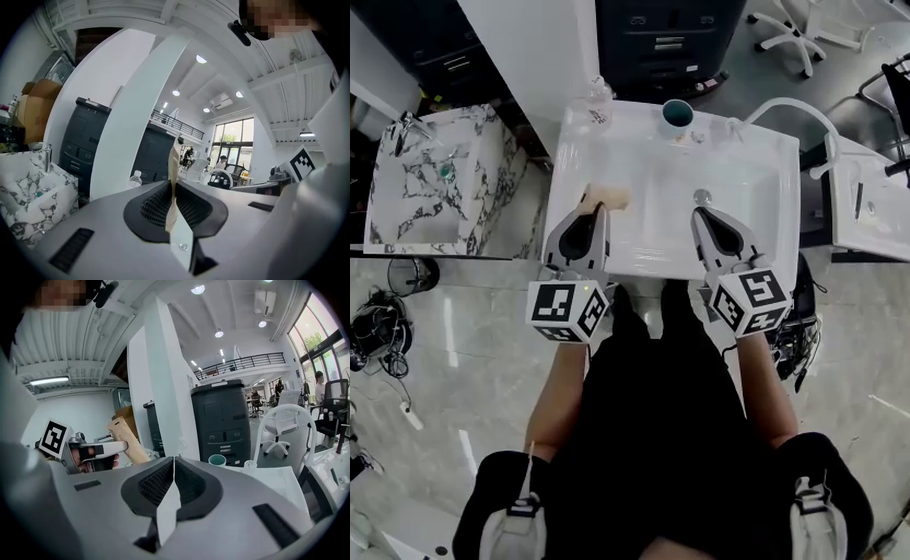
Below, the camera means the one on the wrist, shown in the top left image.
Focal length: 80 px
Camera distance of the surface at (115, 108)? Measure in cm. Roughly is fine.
~36 cm
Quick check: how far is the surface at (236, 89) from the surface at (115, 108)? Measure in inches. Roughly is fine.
~241 in
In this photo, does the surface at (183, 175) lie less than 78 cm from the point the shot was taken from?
no
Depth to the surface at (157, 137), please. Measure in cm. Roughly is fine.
~76 cm
